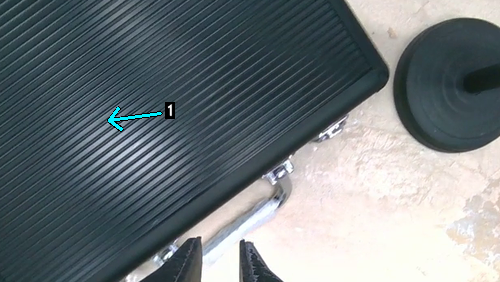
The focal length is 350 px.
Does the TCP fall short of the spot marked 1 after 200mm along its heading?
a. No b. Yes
a. No
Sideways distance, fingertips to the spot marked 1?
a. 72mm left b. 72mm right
a. 72mm left
